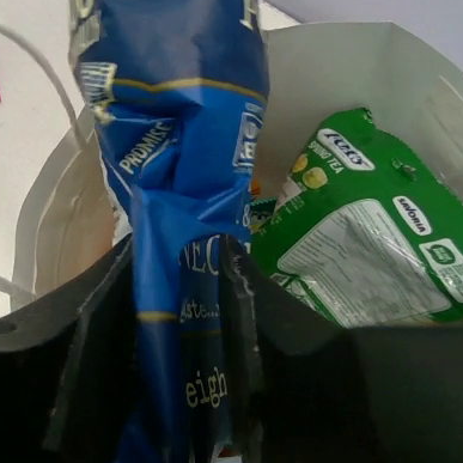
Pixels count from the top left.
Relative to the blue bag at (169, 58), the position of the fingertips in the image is lower.
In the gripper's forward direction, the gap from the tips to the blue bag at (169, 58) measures 17 mm.
